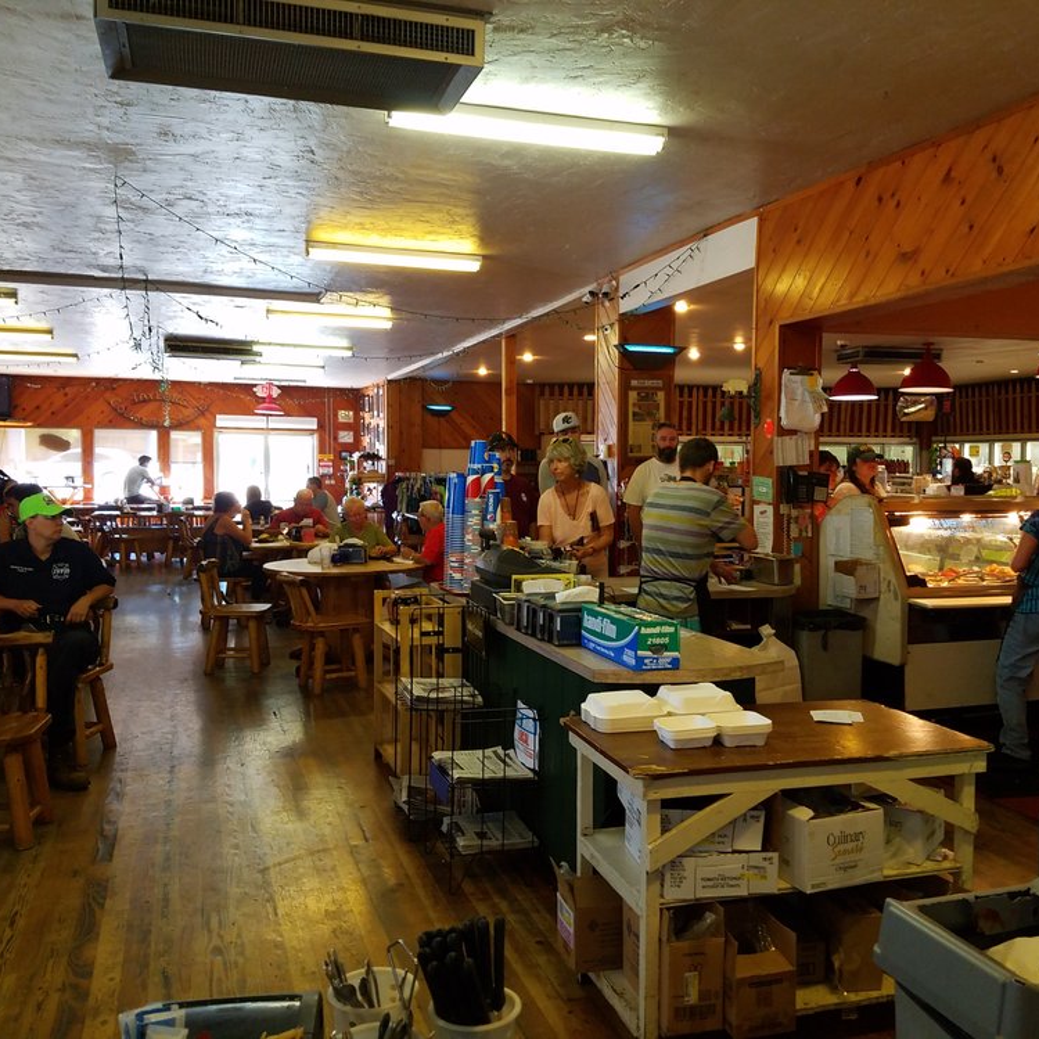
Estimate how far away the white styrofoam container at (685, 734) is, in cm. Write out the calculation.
Endpoints: (654, 729), (717, 728)
Physical size ≈ 18.7 cm
Size in the image = √((717 − 654)² + (729 − 728)²) = 63 px
Focal length ≈ 1010 px
Depth = focal length × physical size / size in the image = 1010 × 18.7 / 63 = 299.8 cm
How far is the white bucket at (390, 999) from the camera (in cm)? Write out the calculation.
Endpoints: (326, 999), (411, 999)
Physical size ≈ 18.6 cm
Size in the image = 411 − 326 = 85 px
Depth = focal length × physical size / size in the image = 1010 × 18.6 / 85 = 221.0 cm
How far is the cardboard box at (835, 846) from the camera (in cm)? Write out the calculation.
Endpoints: (773, 840), (885, 840)
Physical size ≈ 32.6 cm
Size in the image = 885 − 773 = 112 px
Depth = focal length × physical size / size in the image = 1010 × 32.6 / 112 = 294.0 cm
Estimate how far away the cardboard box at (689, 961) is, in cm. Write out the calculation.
Endpoints: (694, 905), (690, 1035)
Physical size ≈ 36.9 cm
Size in the image = √((694 − 690)² + (1035 − 905)²) = 130 px
Depth = focal length × physical size / size in the image = 1010 × 36.9 / 130 = 286.7 cm
